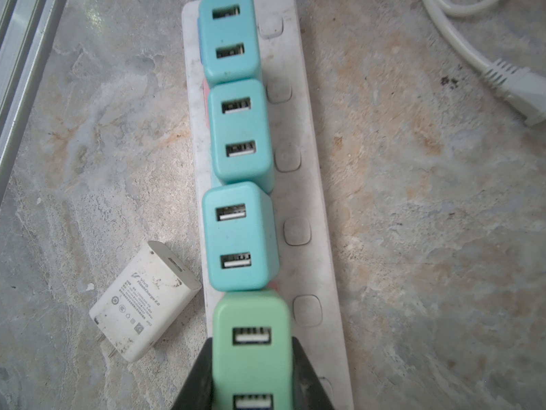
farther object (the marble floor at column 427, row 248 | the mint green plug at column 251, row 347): The marble floor
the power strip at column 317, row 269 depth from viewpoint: 141 mm
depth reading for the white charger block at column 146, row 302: 139 mm
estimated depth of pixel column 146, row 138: 183 mm
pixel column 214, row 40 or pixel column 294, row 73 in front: Pixel column 214, row 40
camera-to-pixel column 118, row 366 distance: 156 mm
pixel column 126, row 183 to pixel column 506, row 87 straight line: 291 mm
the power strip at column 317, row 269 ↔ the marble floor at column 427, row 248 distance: 87 mm
